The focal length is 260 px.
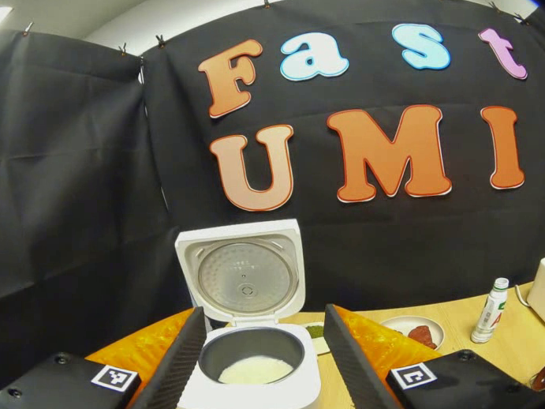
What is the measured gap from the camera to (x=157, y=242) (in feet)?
3.100

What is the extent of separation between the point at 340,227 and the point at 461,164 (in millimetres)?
446

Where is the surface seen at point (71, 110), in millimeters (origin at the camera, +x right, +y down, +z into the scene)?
(-696, -384, 616)

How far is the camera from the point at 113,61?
2.657 feet

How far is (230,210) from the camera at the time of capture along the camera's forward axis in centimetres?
95.4

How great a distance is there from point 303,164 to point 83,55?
1032 millimetres

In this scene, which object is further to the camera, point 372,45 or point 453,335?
point 372,45

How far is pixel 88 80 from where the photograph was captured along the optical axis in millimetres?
687

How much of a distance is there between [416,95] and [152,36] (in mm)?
1298

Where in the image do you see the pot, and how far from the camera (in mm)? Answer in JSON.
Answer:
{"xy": [257, 370], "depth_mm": 458}

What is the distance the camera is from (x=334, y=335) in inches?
4.74

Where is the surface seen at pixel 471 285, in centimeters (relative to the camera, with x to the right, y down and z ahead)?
(67.9, 30.2, 61.8)

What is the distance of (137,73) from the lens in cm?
97.3

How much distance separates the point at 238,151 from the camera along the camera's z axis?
2.861 feet

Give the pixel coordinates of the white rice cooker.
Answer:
(251, 404)

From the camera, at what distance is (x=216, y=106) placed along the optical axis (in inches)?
34.43

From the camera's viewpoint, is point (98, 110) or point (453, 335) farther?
point (98, 110)

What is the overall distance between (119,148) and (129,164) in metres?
0.087

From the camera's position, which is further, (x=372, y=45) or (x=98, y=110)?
(x=98, y=110)
